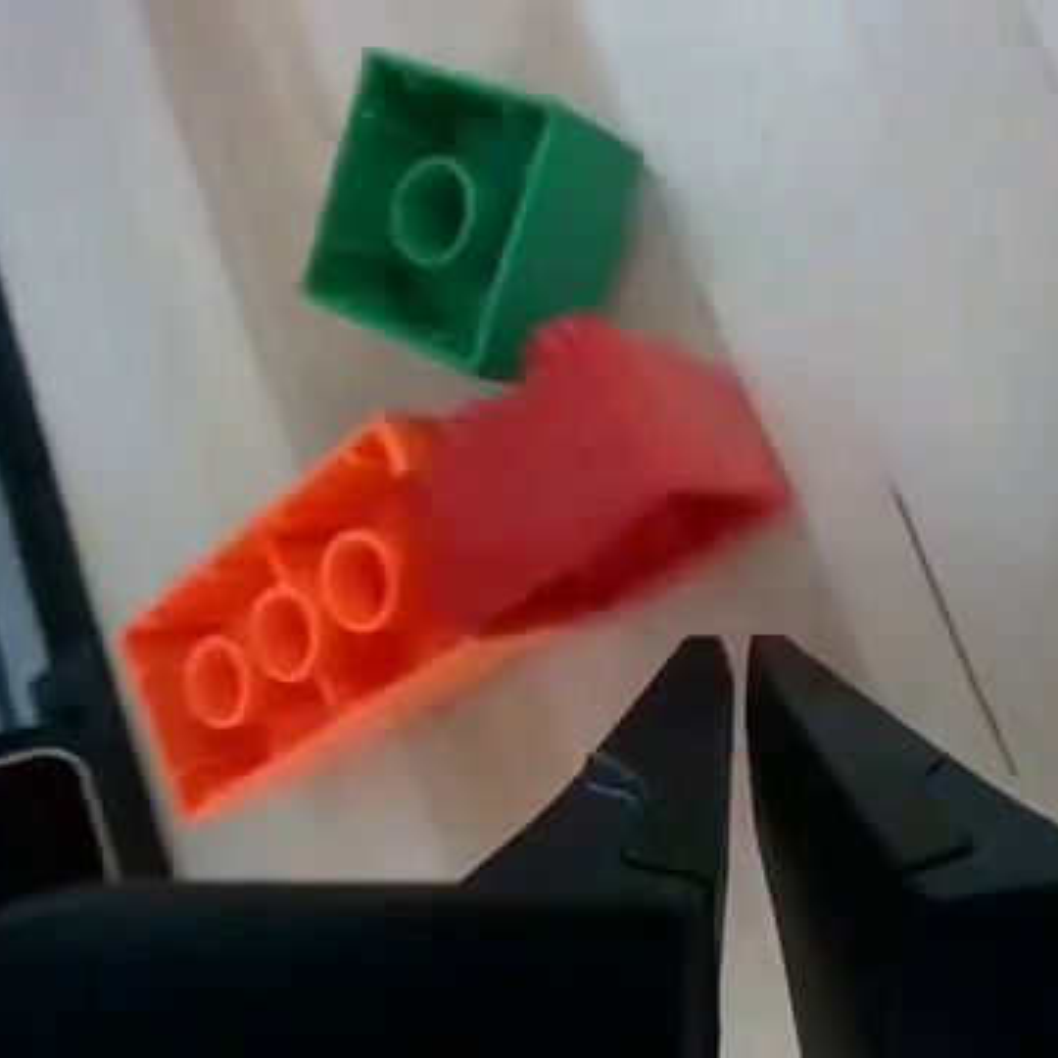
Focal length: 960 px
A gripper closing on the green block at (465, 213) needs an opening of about 38 millimetres.
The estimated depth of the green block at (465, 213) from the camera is 123 millimetres.
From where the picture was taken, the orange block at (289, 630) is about 134 millimetres away.
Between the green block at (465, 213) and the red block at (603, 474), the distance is 44 millimetres.
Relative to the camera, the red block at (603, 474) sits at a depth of 104 millimetres.
